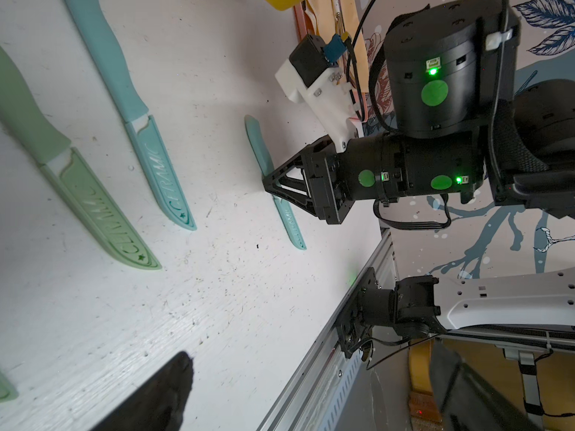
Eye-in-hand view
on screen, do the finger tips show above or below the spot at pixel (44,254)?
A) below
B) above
A
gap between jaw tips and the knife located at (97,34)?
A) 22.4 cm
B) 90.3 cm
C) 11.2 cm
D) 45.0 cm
A
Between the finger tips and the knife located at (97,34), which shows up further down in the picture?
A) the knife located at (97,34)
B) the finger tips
B
